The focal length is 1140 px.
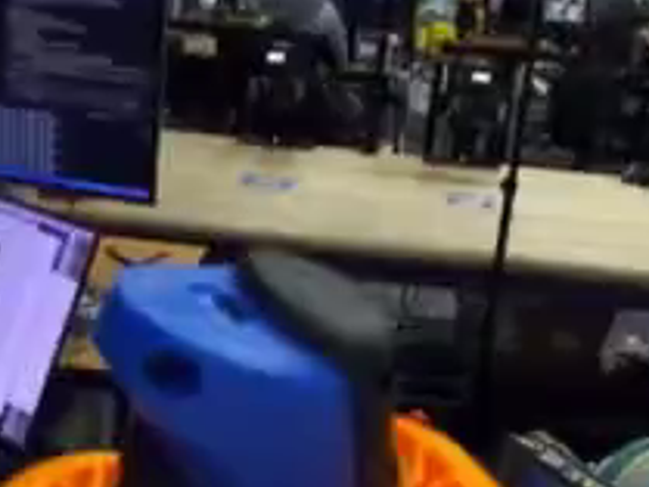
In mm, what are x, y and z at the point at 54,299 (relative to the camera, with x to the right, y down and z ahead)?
(-242, 50, 1001)

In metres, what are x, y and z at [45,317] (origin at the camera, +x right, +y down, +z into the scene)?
(-0.251, 0.067, 1.002)

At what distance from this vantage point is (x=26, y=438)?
979mm

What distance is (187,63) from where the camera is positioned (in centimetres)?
341.0

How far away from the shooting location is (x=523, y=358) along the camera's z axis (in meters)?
2.623

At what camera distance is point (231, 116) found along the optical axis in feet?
10.751

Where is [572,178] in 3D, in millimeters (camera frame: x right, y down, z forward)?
(623, -160, 2965)

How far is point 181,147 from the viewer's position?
286.7 centimetres

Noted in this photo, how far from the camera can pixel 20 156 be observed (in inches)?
65.70

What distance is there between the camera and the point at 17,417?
38.91 inches

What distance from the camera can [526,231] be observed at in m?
2.404

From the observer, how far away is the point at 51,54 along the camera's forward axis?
1612mm
